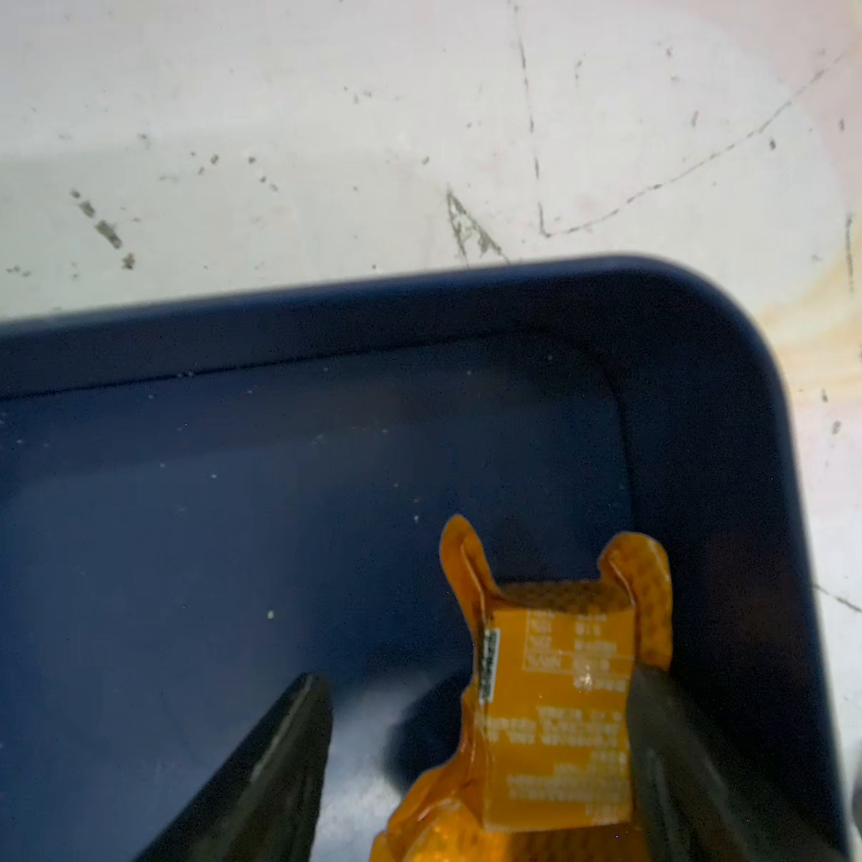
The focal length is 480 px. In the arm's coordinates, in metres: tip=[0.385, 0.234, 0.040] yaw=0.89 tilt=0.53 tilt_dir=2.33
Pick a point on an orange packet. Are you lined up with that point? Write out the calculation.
Orange packet: pixel (526, 794)
Where the gripper would land: (477, 699)
Offset right in the picture ≈ 0.010 m
Offset up in the picture ≈ -0.015 m
Picture right, in the arm's axes = (cos(yaw), sin(yaw)) = (cos(0.89), sin(0.89)) = (0.629, 0.777)
Picture up, in the arm's axes = (-sin(yaw), cos(yaw)) = (-0.777, 0.629)
Move = offset right × picture right + offset up × picture up = 0.010 × (0.629, 0.777) + (-0.015) × (-0.777, 0.629) = (0.018, -0.002) m
New position = tip + move = (0.385, 0.234) + (0.018, -0.002) = (0.403, 0.232) m
Length of the move = √(0.018² + (-0.002)²) = 0.018 m
Lined up (within 0.02 m)? 0.018 < 0.02, so yes
